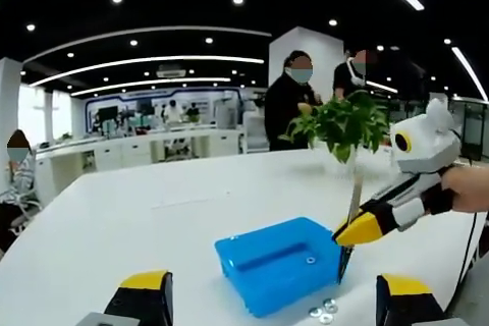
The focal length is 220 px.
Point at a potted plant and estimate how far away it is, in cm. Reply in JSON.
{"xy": [341, 124], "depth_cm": 69.0}
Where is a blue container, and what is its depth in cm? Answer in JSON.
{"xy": [280, 265], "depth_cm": 31.5}
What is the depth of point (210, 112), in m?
4.85
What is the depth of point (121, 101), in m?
4.13
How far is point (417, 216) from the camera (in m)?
0.18
